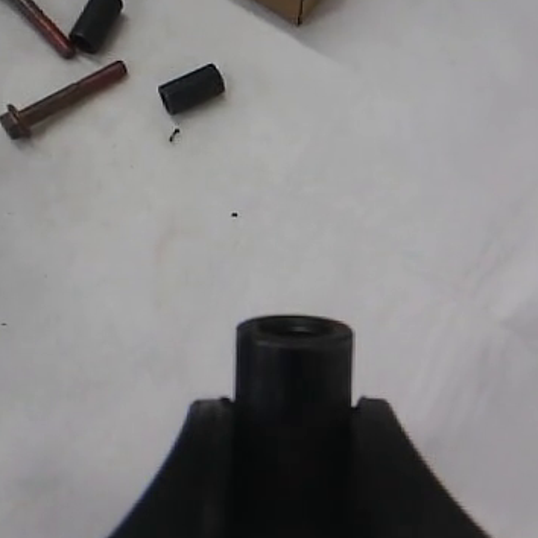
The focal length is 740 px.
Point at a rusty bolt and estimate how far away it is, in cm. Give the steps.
Position in the image: (15, 120)
Endpoints: (3, 128), (122, 79)
Apparent span = √((122 - 3)² + (128 - 79)²) = 129 px
Actual span ≈ 6.9 cm
Distance = focal length × actual span / apparent span = 740 × 6.9 / 129 = 39.6 cm
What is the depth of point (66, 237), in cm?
38.8
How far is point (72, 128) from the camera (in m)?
0.404
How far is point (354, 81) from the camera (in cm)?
42.7
